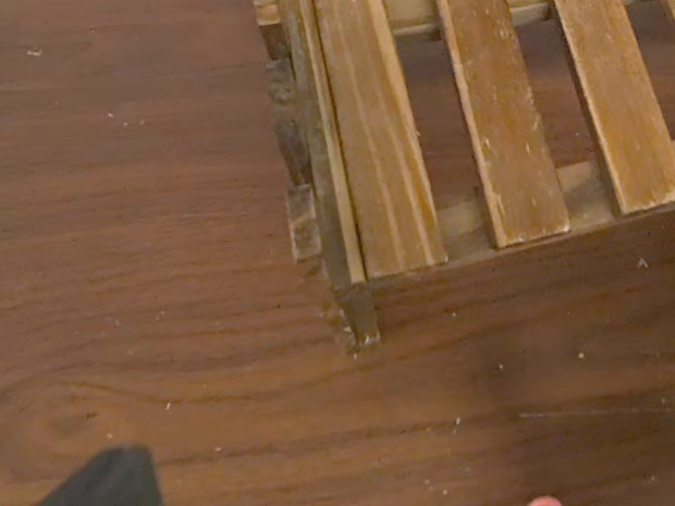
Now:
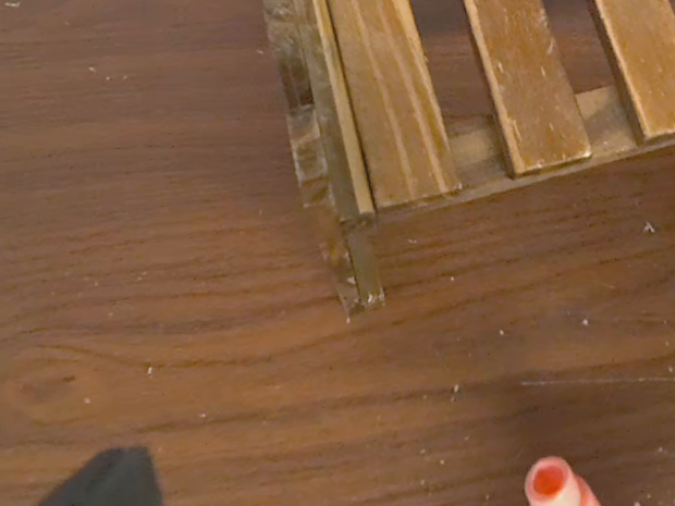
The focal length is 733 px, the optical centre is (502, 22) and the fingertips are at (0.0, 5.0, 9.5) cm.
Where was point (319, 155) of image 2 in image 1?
[313, 233]
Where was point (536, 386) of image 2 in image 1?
[533, 418]
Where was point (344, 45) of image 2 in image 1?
[342, 120]
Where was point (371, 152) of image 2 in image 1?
[364, 224]
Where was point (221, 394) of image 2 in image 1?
[235, 428]
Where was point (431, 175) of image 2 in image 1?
[419, 247]
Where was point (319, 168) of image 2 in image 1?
[313, 246]
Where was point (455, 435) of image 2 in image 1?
[457, 466]
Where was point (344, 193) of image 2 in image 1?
[338, 264]
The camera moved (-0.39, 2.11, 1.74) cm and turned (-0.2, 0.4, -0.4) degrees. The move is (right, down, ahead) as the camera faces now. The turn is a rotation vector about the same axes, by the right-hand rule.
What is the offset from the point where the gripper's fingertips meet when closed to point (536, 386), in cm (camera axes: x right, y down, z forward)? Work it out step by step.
Same point in image 1: (533, 418)
Lens distortion: small, but non-square pixels can throw off triangulation
Depth ~ 33.1 cm
Right of the camera ~ 1.5 cm
Down from the camera ~ 15.4 cm
From the fingertips = (right, down, depth) - fingertips = (1.5, 15.4, 33.1) - (0.0, 5.0, 9.5) = (1.5, 10.4, 23.6) cm
Between the fingers? no
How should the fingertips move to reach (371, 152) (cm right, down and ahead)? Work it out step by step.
Same point in image 1: (364, 224)
Lens distortion: small, but non-square pixels can throw off triangulation
Depth ~ 19.9 cm
Right of the camera ~ -3.5 cm
Down from the camera ~ 3.3 cm
From the fingertips = (right, down, depth) - fingertips = (-3.5, 3.3, 19.9) - (0.0, 5.0, 9.5) = (-3.5, -1.7, 10.4) cm
Between the fingers? no
